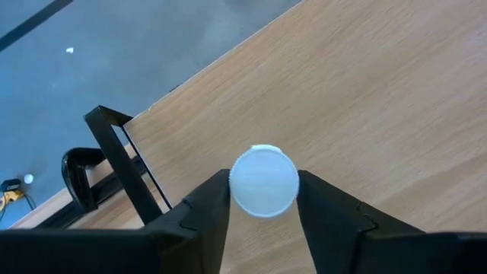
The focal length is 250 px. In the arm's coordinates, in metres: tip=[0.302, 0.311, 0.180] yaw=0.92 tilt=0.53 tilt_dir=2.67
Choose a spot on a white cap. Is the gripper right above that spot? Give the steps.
White cap: at (264, 177)
Where the gripper would land: (268, 181)
Gap right in the picture ≈ -0.001 m
Gap up in the picture ≈ 0.002 m
Picture right, in the arm's axes = (cos(yaw), sin(yaw)) = (cos(0.92), sin(0.92)) = (0.606, 0.796)
Picture up, in the arm's axes = (-sin(yaw), cos(yaw)) = (-0.796, 0.606)
Move = gap right · picture right + gap up · picture up = -0.001 · (0.606, 0.796) + 0.002 · (-0.796, 0.606) = (-0.002, 0.000) m
New position = tip + move = (0.302, 0.311) + (-0.002, 0.000) = (0.300, 0.311) m
Distance to move = √((-0.002)² + 0.000²) = 0.002 m
Lined up (within 0.02 m)? 0.002 < 0.02, so yes
